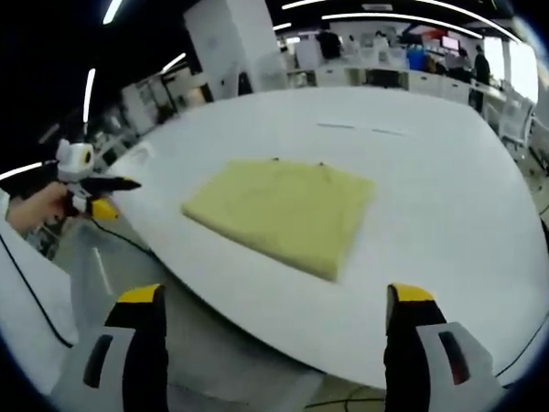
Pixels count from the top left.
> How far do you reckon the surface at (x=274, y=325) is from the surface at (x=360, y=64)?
Around 2569 mm
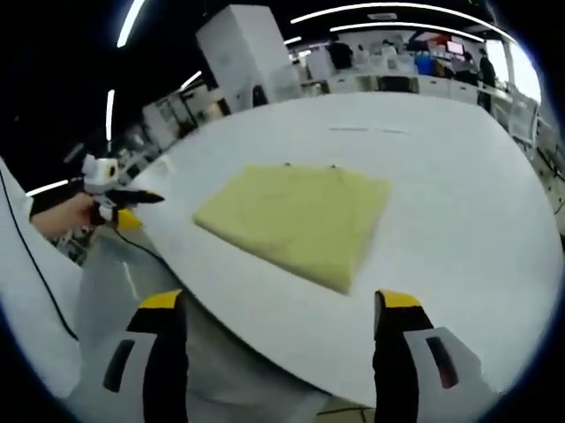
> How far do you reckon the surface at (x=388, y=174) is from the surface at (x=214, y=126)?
Around 1520 mm
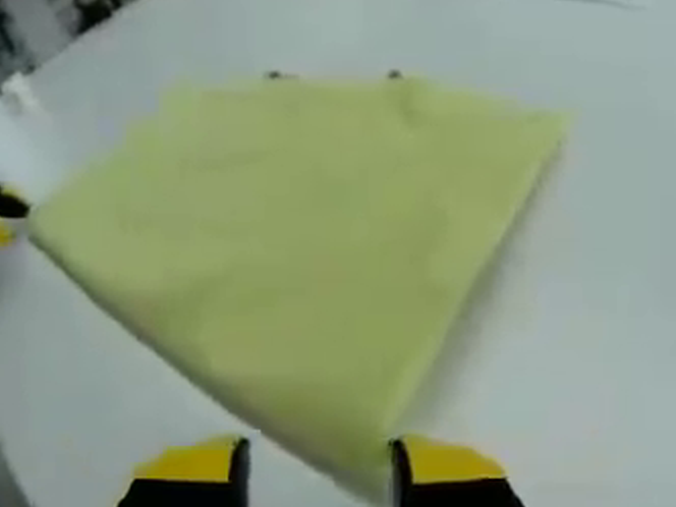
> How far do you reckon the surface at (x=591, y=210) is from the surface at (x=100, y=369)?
Around 249 mm
